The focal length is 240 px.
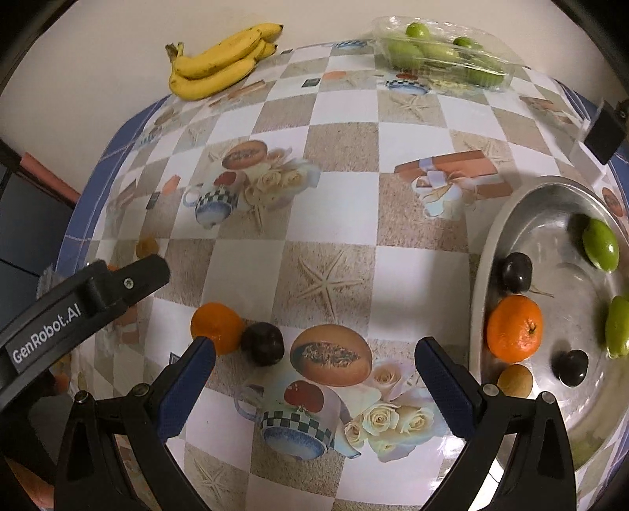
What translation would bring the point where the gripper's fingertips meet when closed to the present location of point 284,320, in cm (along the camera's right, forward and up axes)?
(-2.1, 3.2, 0.2)

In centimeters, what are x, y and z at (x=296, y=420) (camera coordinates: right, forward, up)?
(-1.1, 13.8, -10.0)

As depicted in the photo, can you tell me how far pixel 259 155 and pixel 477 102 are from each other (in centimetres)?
24.8

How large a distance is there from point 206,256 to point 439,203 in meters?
0.193

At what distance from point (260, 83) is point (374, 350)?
1.180 feet

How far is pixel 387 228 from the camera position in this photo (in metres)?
0.161

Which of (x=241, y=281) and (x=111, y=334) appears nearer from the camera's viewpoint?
(x=241, y=281)

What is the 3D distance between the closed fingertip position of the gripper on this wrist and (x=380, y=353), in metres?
0.045

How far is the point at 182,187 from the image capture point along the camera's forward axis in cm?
23.3

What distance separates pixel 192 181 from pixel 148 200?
0.272ft

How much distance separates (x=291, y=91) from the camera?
23.5 centimetres

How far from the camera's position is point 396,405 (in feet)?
0.417

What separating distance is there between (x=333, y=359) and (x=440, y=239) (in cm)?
10.8

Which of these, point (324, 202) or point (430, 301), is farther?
point (324, 202)

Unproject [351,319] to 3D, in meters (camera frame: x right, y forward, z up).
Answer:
(0.024, 0.151, -0.031)

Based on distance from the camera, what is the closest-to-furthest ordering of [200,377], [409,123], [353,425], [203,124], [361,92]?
[200,377] → [353,425] → [409,123] → [361,92] → [203,124]

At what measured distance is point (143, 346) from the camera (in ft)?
0.621

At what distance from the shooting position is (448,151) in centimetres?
16.4

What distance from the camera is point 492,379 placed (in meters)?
0.109

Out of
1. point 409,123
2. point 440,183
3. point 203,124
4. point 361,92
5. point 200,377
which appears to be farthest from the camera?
point 203,124

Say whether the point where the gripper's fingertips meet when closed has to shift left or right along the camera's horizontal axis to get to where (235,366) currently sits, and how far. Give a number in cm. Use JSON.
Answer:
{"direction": "left", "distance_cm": 5.8}

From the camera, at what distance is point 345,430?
0.129 m

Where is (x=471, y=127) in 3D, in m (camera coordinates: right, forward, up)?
(0.151, 0.164, 0.137)

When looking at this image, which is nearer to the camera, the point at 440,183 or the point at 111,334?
the point at 440,183

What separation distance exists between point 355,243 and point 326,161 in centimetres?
7.9

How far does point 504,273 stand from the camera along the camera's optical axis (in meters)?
0.117

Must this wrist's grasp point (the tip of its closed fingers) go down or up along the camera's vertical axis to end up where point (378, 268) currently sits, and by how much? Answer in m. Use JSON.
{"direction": "up", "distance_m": 0.038}
